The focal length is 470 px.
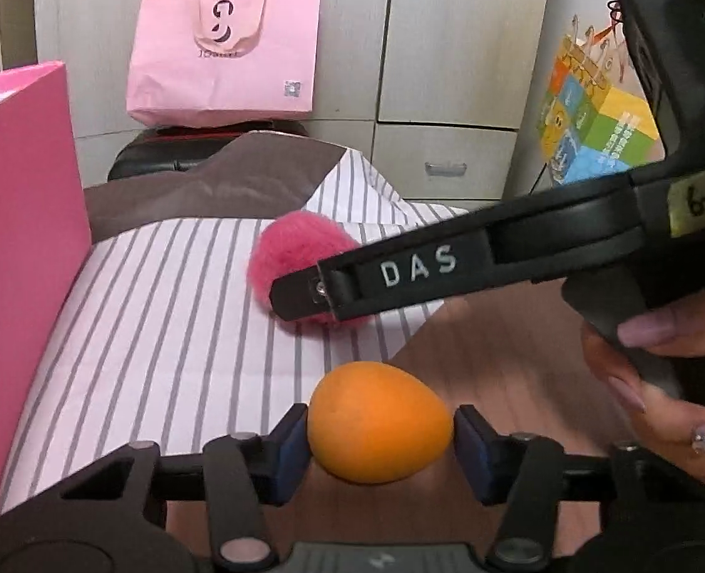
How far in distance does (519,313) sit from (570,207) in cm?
15.0

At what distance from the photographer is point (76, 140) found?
2.624 ft

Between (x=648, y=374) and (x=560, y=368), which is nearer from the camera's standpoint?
(x=648, y=374)

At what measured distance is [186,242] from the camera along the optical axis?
0.828ft

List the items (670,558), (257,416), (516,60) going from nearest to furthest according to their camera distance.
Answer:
1. (670,558)
2. (257,416)
3. (516,60)

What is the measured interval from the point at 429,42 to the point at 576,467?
917mm

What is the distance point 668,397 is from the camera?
11.4cm

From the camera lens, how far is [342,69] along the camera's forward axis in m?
0.84

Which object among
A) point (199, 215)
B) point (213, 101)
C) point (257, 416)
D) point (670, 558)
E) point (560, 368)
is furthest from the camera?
point (213, 101)

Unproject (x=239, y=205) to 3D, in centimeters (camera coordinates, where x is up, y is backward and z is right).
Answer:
(6.3, -35.3, -8.8)

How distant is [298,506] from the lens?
0.14m

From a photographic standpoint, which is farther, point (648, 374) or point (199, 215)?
point (199, 215)

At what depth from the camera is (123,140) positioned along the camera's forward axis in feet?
2.71

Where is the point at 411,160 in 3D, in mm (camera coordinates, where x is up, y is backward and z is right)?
(277, -991, 125)

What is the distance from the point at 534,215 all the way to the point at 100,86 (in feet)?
3.02

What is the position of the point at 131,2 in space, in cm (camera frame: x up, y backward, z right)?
(51.9, -66.8, -40.8)

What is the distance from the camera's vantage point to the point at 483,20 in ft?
2.67

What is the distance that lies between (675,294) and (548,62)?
954mm

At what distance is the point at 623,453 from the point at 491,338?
0.430ft

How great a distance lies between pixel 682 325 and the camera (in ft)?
0.31

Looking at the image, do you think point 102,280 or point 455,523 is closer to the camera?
point 455,523

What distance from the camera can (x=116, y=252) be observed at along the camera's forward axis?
0.24 metres

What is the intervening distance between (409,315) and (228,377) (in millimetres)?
91
